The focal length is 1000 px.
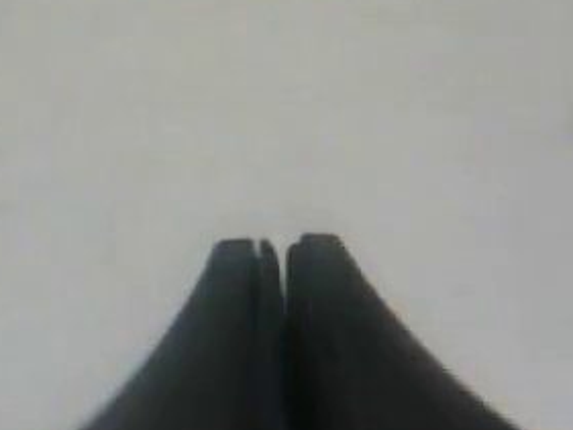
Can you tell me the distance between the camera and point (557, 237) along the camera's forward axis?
1.171 feet

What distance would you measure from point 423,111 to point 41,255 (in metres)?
0.147

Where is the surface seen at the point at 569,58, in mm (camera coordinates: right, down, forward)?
(111, -61, 389)

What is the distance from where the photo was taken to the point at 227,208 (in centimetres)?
35.1

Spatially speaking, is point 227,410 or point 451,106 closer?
point 227,410

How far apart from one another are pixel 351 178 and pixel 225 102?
0.179 ft

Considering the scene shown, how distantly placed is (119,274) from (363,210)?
0.286 feet

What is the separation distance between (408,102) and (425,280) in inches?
2.75

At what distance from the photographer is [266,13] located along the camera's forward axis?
15.24 inches

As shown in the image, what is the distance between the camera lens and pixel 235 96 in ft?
1.215

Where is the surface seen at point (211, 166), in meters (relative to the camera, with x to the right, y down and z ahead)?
(-0.027, -0.017, 0.358)

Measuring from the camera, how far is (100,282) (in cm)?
33.7

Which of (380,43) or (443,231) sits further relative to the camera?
(380,43)

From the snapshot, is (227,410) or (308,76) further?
(308,76)

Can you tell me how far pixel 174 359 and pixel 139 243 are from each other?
0.843 feet

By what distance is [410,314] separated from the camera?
13.44 inches

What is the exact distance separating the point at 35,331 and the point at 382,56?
6.39 inches

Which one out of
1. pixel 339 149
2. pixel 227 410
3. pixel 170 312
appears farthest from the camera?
pixel 339 149

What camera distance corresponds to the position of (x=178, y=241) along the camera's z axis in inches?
13.56

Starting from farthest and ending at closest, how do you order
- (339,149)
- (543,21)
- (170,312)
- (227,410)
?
1. (543,21)
2. (339,149)
3. (170,312)
4. (227,410)

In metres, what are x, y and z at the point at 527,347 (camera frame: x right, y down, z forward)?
(0.079, 0.043, 0.340)

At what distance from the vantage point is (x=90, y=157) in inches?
13.99

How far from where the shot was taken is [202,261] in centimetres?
34.3
